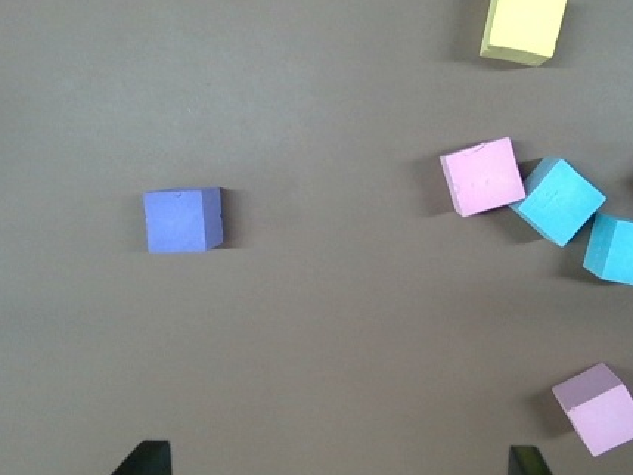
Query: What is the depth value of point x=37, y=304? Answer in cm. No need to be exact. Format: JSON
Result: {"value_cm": 67}
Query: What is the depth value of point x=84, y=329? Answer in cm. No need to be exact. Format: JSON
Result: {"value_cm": 67}
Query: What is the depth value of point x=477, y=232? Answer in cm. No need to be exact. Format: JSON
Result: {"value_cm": 59}
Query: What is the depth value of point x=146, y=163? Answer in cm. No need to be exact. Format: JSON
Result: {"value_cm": 63}
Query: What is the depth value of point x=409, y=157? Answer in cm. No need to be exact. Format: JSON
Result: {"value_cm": 59}
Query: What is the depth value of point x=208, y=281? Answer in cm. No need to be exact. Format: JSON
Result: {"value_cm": 64}
